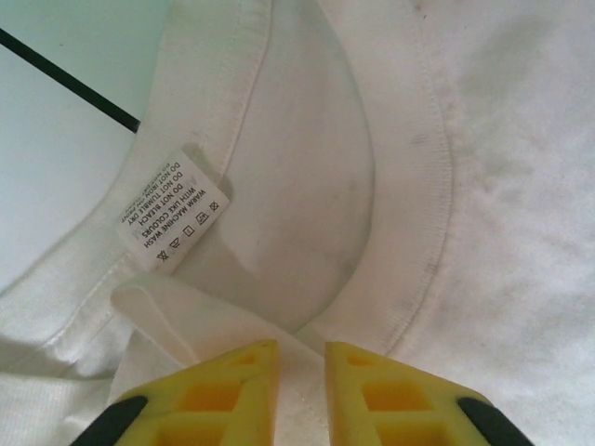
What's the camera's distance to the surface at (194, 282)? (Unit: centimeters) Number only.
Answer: 10.9
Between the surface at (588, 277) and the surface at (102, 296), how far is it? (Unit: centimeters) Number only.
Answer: 14.8
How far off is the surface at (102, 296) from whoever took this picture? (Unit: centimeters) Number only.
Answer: 10.8
